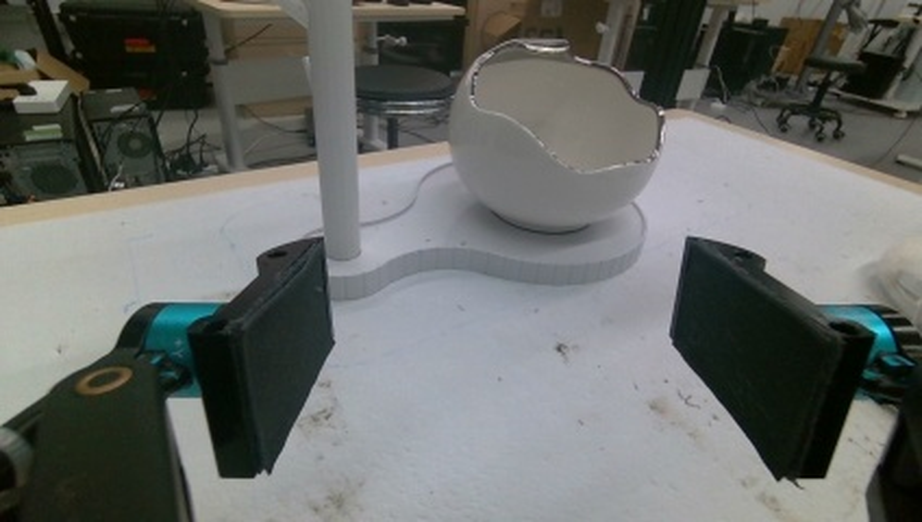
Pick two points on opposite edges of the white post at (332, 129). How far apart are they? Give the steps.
Real size ≈ 1.9 cm
Opposite edges: (316, 130), (355, 129)
Apparent size = √((355 − 316)² + (130 − 129)²) = 39 px
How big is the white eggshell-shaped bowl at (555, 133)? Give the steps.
Real size ≈ 12.4 cm
Opposite edges: (459, 90), (641, 189)
Apparent size = √((641 − 459)² + (189 − 90)²) = 207 px
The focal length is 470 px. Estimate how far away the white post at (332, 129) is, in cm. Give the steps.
Depth = focal length × real size ÷ apparent size = 470 × 1.9 ÷ 39 = 22.9 cm
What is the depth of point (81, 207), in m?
0.314
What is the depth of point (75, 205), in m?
0.317
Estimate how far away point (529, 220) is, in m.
0.295
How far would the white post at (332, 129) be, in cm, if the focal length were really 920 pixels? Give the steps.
Depth = focal length × real size ÷ apparent size = 920 × 1.9 ÷ 39 = 44.8 cm
